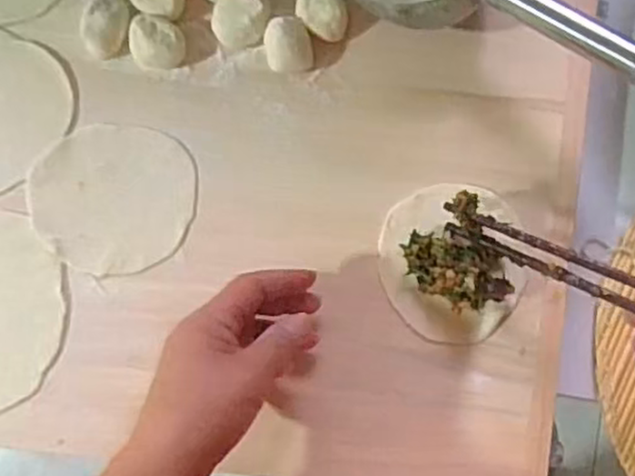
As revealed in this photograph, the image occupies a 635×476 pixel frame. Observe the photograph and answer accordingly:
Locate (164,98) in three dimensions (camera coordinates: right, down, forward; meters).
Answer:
(-0.092, -0.088, 0.481)

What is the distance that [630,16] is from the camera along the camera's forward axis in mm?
477

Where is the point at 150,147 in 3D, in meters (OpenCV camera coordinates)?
(-0.100, -0.057, 0.479)

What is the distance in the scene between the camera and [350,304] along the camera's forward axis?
17.80 inches

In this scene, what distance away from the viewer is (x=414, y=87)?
1.549 feet

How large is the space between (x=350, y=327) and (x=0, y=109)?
255 mm

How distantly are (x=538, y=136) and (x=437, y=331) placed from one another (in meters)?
0.146

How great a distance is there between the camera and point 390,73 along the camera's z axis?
18.65 inches

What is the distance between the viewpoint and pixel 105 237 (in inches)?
18.60

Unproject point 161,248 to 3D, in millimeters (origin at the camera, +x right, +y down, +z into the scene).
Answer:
(-92, 7, 467)

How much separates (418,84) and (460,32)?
4.5 centimetres

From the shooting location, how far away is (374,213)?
1.527 ft

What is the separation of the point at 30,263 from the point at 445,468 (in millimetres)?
283

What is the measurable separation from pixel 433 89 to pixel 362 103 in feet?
0.158

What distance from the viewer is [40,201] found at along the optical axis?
1.569ft

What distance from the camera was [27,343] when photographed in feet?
1.534

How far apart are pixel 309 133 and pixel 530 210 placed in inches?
6.03

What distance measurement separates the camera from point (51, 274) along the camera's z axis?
47.0cm
